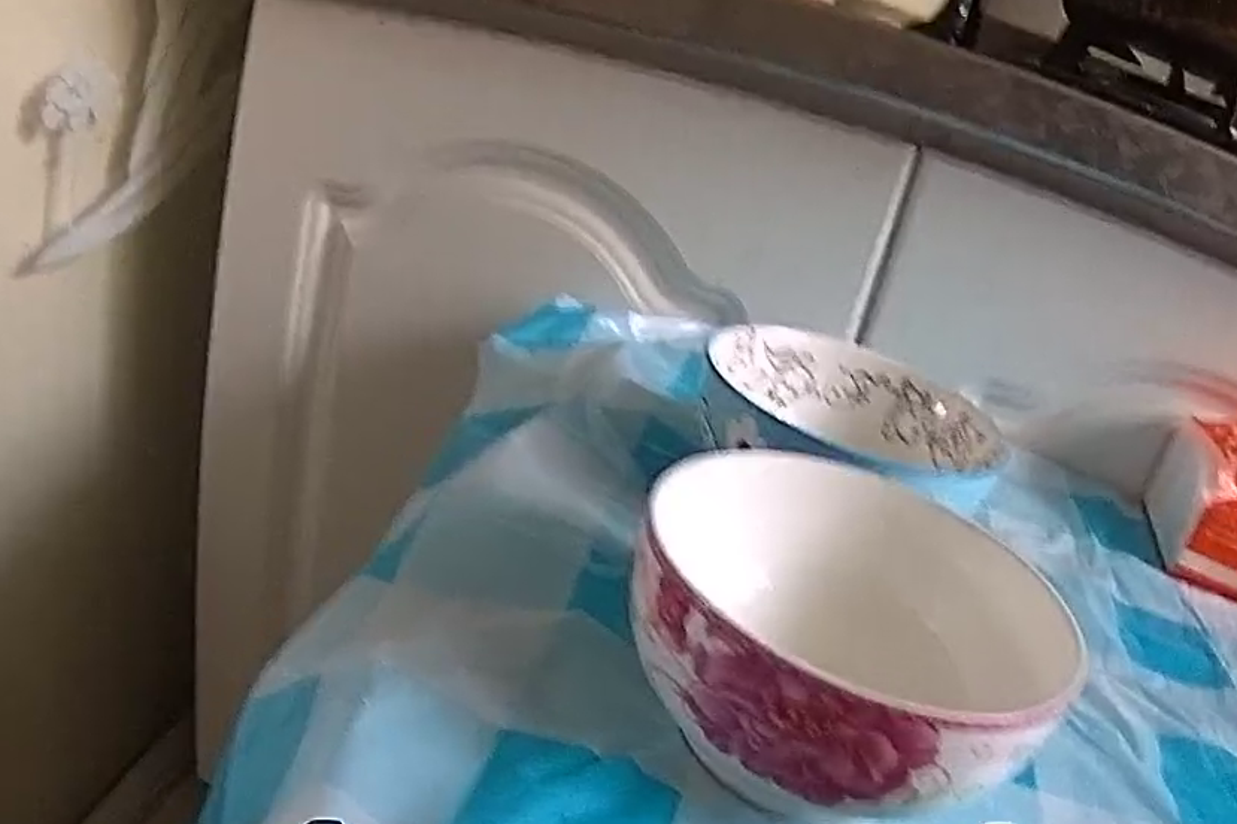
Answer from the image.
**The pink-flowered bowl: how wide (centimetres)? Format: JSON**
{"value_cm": 10.5}

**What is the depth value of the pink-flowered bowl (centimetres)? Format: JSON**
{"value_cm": 31.9}

